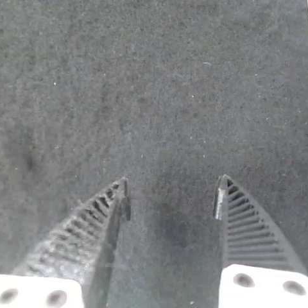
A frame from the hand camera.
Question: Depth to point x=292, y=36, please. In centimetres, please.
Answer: 15.1

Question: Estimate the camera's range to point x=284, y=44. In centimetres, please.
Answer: 15.0

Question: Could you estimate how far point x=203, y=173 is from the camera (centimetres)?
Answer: 14.3

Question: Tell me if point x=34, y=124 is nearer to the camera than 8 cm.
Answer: nope

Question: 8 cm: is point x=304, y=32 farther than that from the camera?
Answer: yep

